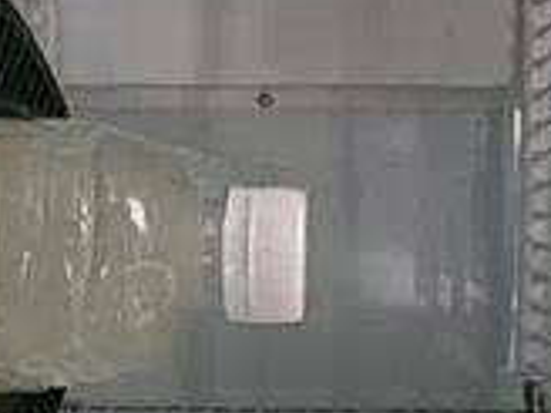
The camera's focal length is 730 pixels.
The range from the camera to pixel (478, 172) is 45 centimetres.
The camera sees pixel (344, 193) at a depth of 45 centimetres.
Pixel (270, 381) has a depth from the camera of 45 centimetres.
